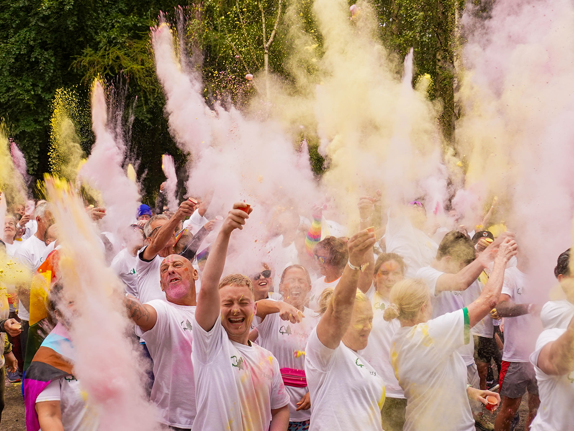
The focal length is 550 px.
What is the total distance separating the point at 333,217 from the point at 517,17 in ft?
11.9

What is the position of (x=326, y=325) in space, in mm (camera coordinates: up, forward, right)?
(-531, 2684, 193)

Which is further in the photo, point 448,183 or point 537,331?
point 448,183

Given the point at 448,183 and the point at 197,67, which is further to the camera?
the point at 197,67

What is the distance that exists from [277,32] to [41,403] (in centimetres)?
1228

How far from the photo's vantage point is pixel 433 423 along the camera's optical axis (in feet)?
10.2

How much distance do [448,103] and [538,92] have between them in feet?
20.6

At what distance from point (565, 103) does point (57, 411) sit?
14.7 ft

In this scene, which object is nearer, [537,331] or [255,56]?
[537,331]

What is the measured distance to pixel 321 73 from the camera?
10.4m

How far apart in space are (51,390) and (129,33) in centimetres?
1467

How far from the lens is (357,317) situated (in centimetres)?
302

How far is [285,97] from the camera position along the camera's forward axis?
11.8 metres

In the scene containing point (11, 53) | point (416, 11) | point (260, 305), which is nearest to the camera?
point (260, 305)

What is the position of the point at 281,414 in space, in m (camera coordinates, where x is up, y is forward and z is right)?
(-1.08, 3.00, -0.03)

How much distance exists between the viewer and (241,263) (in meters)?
5.06

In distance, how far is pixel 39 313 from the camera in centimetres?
293

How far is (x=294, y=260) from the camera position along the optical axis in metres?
5.34

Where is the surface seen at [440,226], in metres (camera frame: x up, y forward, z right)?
(-0.15, 7.05, 1.96)

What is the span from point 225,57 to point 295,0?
2.54m

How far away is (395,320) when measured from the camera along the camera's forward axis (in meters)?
3.49

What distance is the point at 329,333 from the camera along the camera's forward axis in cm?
269

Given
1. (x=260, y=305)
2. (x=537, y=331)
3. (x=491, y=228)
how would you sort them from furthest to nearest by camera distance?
(x=491, y=228) → (x=537, y=331) → (x=260, y=305)
